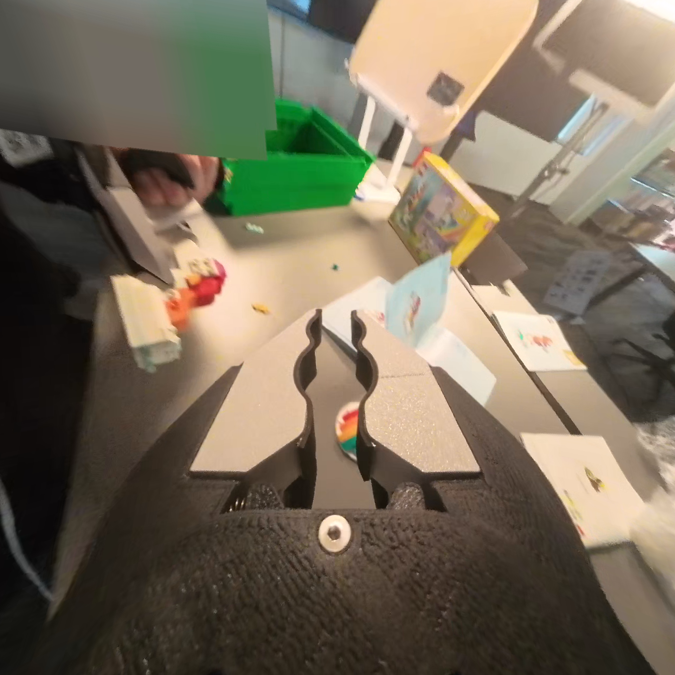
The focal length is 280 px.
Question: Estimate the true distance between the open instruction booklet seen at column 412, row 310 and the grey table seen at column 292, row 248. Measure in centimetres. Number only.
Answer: 22.0

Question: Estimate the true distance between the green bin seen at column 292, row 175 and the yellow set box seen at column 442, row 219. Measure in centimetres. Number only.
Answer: 26.6

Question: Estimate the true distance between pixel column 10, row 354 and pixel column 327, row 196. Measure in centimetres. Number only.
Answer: 48.7

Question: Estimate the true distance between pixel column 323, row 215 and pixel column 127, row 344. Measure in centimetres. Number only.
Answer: 40.7

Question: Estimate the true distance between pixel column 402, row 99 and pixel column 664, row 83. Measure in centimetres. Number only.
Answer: 38.7

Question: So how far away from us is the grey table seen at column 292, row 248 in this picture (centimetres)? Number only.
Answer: 45.6

